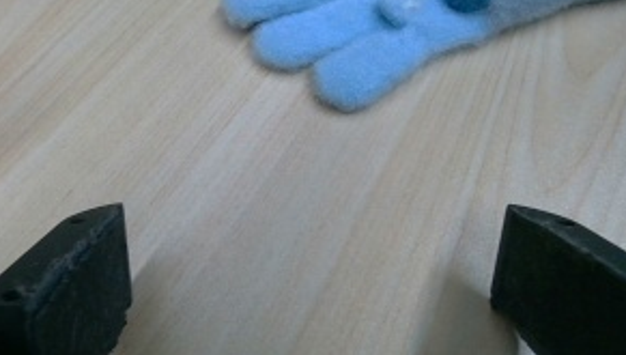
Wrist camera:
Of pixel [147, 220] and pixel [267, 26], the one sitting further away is pixel [267, 26].
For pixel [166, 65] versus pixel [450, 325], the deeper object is pixel [166, 65].
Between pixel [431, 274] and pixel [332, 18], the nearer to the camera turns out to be pixel [431, 274].
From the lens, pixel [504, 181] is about 12 cm away.
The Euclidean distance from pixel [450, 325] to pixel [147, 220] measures 7 cm.
